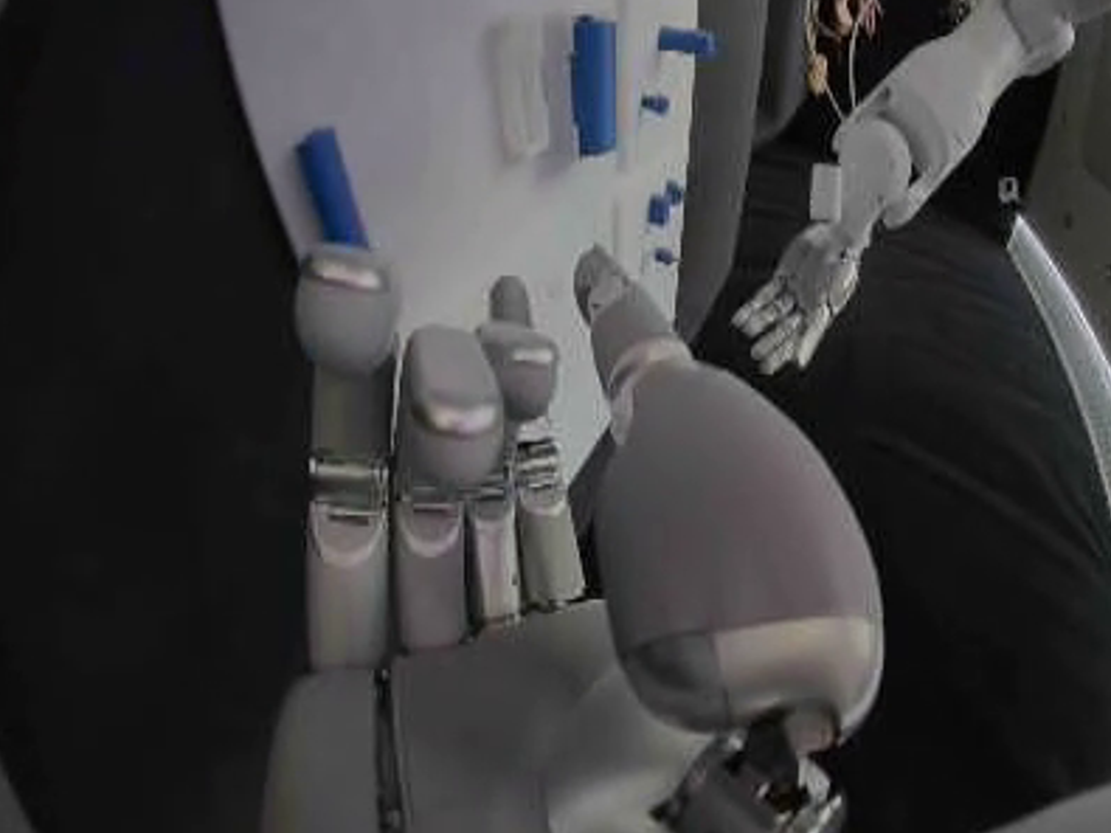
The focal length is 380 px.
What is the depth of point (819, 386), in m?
1.098
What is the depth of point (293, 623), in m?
0.141
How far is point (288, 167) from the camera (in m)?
0.094
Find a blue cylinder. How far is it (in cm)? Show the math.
Pixel: (594, 37)
Edge pixels: (593, 21), (593, 153)
Apparent size = 153 - 21 = 132 px
Physical size ≈ 5.7 cm
Distance from the camera = focal length × physical size / apparent size = 380 × 5.7 / 132 = 16.4 cm
